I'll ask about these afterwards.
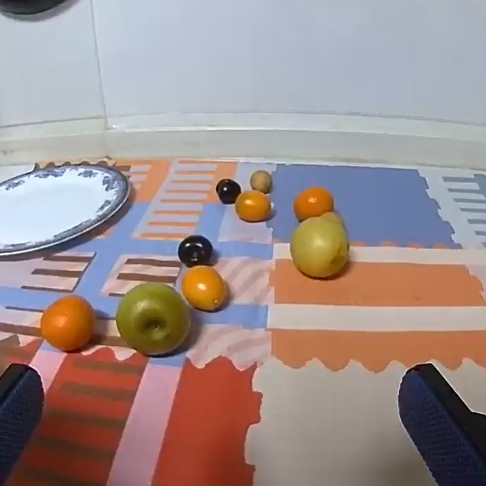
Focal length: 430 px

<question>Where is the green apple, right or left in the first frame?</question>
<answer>left</answer>
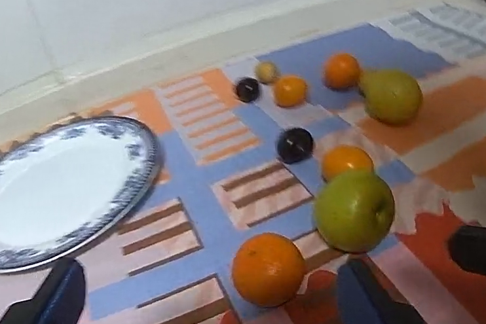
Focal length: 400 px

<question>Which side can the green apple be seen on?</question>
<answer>right</answer>
